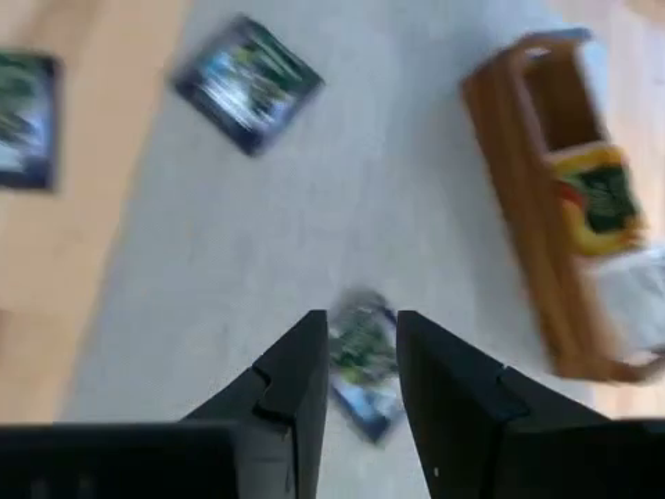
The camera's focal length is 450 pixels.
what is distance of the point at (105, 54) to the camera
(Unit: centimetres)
25.0
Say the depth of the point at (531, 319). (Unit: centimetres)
34.4
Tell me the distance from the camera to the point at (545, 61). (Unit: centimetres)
36.9
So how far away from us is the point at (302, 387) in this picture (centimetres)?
6.7
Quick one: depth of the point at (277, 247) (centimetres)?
27.2
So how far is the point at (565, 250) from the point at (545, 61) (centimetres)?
16.3
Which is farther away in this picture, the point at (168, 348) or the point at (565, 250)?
point at (565, 250)
